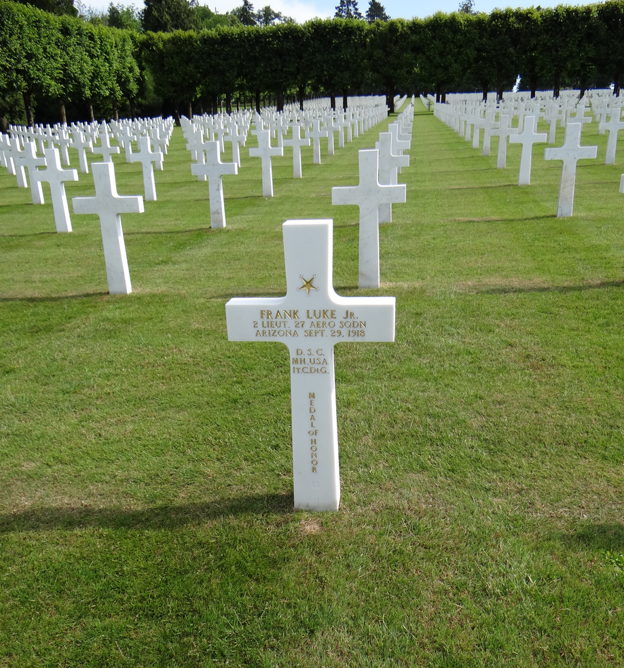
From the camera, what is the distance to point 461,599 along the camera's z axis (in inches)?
99.0

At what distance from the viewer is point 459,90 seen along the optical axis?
69438 mm

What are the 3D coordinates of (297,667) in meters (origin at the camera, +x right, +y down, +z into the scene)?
(-0.05, 1.24, 2.25)

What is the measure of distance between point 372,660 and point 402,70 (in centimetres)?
5058

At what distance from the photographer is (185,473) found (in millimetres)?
3480

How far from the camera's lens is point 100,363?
5.04 metres

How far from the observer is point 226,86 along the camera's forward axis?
46.7 metres

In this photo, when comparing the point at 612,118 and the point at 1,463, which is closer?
the point at 1,463

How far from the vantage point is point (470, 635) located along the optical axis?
7.69 ft

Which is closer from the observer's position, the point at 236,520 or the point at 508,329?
the point at 236,520

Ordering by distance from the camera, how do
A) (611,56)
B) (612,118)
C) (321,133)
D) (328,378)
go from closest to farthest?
(328,378)
(612,118)
(321,133)
(611,56)

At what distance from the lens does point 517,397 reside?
411 cm

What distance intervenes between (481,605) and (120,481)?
205 cm

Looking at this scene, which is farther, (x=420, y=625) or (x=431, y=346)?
(x=431, y=346)

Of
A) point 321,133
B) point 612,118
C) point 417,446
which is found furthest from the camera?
point 321,133

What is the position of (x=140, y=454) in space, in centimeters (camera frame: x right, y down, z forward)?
(-105, 74, 370)

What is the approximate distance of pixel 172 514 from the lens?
10.3 feet

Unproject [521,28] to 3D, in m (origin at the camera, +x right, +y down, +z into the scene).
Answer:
(14.80, -21.57, 42.69)

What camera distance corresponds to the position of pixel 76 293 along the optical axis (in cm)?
696

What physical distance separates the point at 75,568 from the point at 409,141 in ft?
33.9

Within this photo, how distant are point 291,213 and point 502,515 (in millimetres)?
8793

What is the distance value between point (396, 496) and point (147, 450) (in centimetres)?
157

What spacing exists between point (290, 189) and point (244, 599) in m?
12.3
